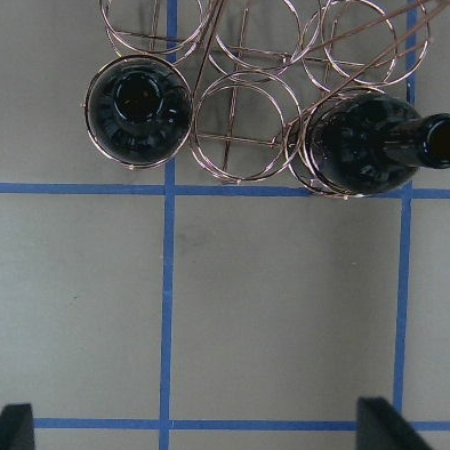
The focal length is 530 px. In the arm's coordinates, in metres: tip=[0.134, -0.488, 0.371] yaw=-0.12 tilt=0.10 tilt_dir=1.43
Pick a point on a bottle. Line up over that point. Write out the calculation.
Bottle: at (138, 109)
Spot straight below the gripper: (165, 277)
Gap right in the picture ~ -0.017 m
Gap up in the picture ~ 0.115 m
Picture right, in the arm's axes = (cos(yaw), sin(yaw)) = (cos(-0.12), sin(-0.12)) = (0.993, -0.120)
Picture up, in the arm's axes = (-sin(yaw), cos(yaw)) = (0.120, 0.993)
Move = gap right * picture right + gap up * picture up = -0.017 * (0.993, -0.120) + 0.115 * (0.120, 0.993) = (-0.003, 0.116) m
Target = tip + move = (0.134, -0.488) + (-0.003, 0.116) = (0.131, -0.372) m
Length of the move = sqrt((-0.003)**2 + 0.116**2) = 0.116 m
Already lined up (within 0.02 m)? 0.116 >= 0.02, so no
